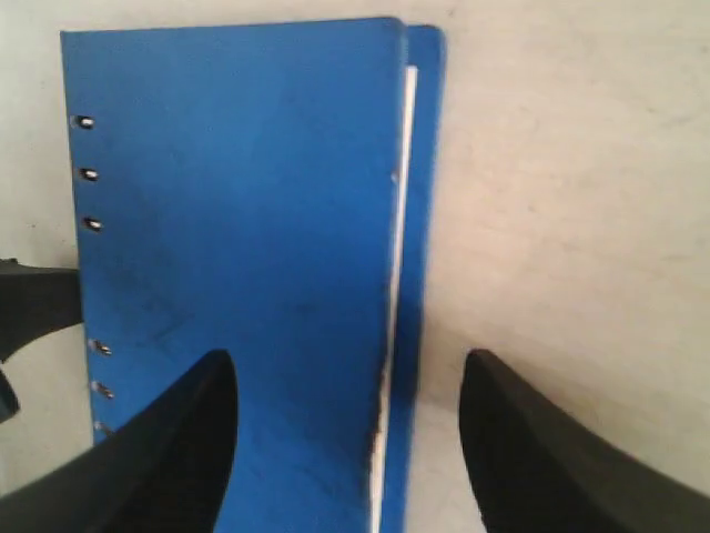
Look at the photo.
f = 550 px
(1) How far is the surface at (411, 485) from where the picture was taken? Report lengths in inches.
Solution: about 5.6in
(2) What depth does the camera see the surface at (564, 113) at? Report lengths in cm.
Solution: about 10.4cm
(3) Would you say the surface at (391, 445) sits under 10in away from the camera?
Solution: yep
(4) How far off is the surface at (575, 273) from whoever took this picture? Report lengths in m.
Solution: about 0.106m
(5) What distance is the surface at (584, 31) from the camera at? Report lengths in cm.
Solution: about 10.0cm
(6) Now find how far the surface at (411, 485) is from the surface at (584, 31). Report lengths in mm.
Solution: about 113mm
